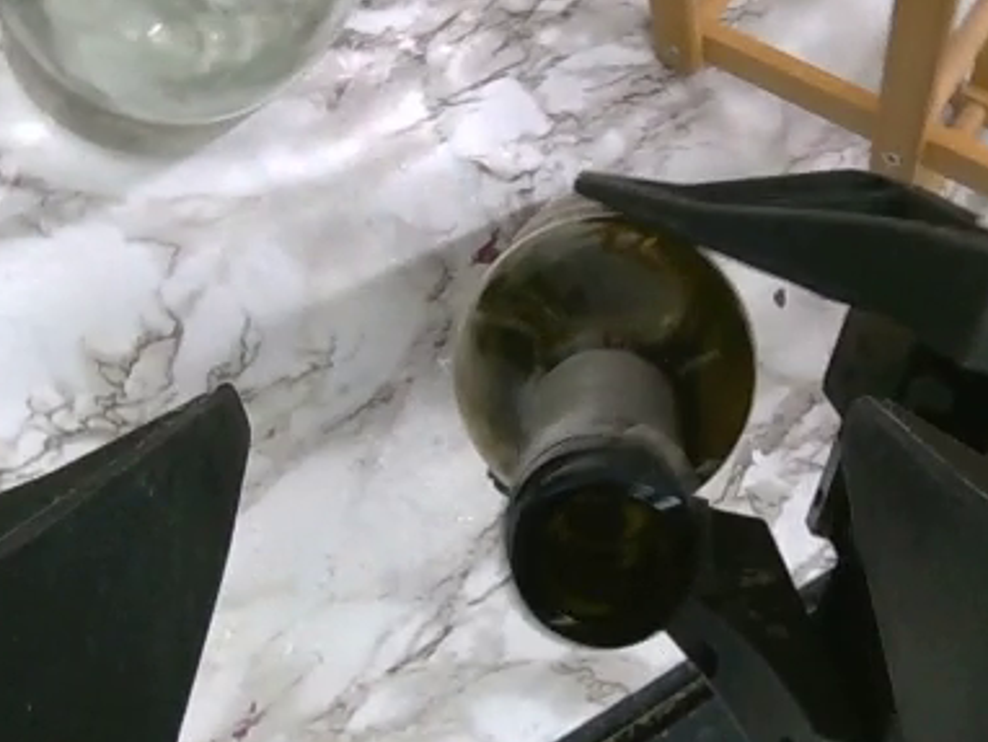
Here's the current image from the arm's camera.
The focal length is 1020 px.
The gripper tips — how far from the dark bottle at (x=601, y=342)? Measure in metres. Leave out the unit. 0.072
